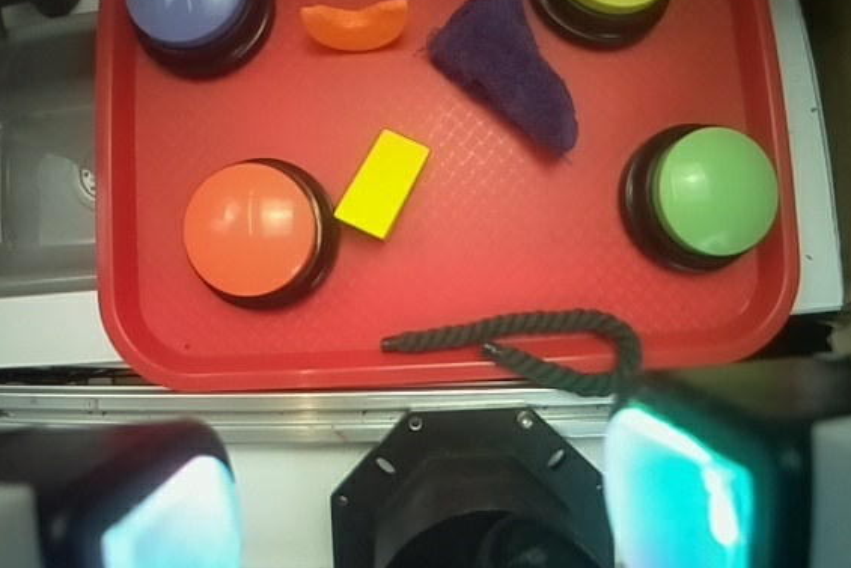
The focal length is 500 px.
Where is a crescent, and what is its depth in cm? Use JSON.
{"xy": [356, 23], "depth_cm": 27.9}
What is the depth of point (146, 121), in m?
0.289
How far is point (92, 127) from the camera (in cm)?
28.9
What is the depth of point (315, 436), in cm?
28.0
